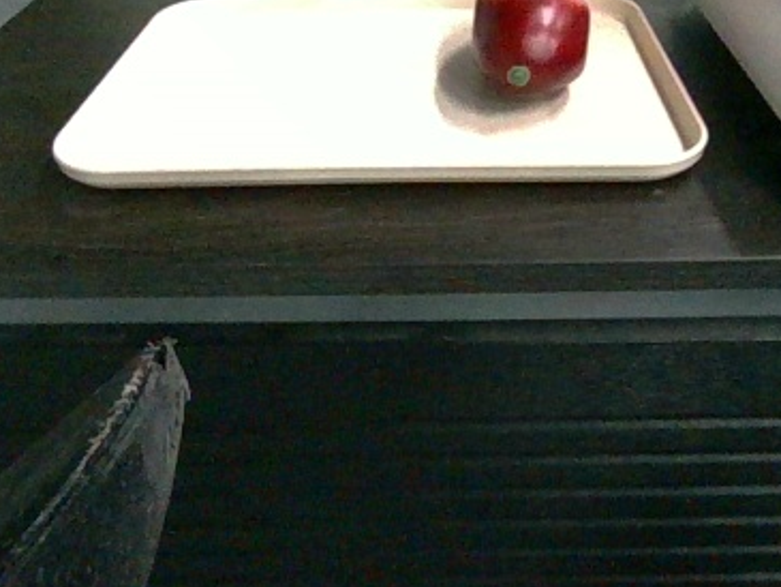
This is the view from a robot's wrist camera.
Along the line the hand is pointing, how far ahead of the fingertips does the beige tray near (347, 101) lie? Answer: 34.2 centimetres.
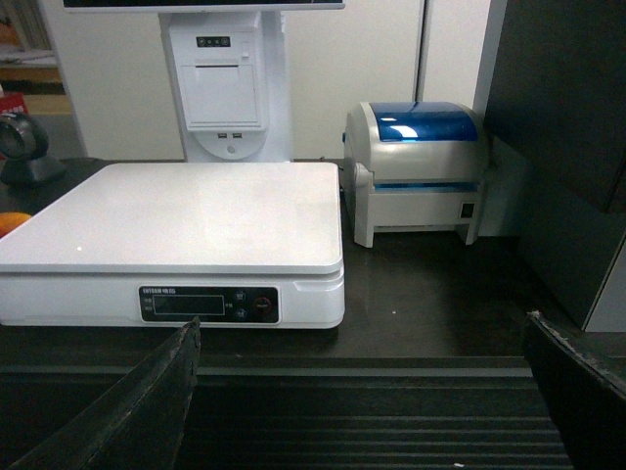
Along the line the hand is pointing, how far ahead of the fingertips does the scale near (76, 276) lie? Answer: 22.4 centimetres.
